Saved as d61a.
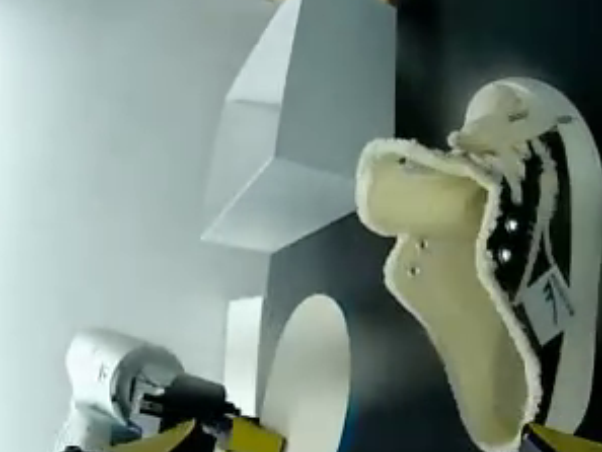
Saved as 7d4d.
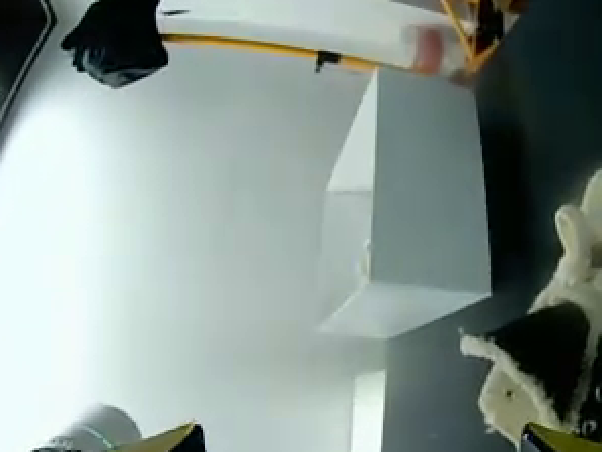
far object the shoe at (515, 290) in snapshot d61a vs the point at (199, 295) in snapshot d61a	point at (199, 295) in snapshot d61a
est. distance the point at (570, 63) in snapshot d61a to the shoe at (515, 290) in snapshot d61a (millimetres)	201
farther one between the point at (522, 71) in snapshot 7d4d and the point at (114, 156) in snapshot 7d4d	point at (114, 156) in snapshot 7d4d
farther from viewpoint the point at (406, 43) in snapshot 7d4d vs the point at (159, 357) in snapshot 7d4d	point at (406, 43) in snapshot 7d4d
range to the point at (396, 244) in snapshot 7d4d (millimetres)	435
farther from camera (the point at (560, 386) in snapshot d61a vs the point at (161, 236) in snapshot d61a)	point at (161, 236) in snapshot d61a
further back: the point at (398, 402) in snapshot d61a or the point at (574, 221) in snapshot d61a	point at (398, 402) in snapshot d61a
